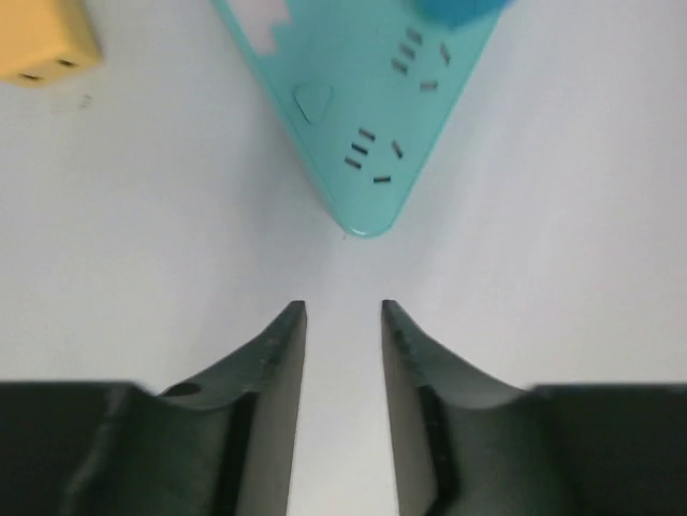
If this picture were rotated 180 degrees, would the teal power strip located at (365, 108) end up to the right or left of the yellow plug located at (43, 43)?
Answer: left
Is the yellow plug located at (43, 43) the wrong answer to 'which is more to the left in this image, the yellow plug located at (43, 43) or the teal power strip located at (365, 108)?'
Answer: no
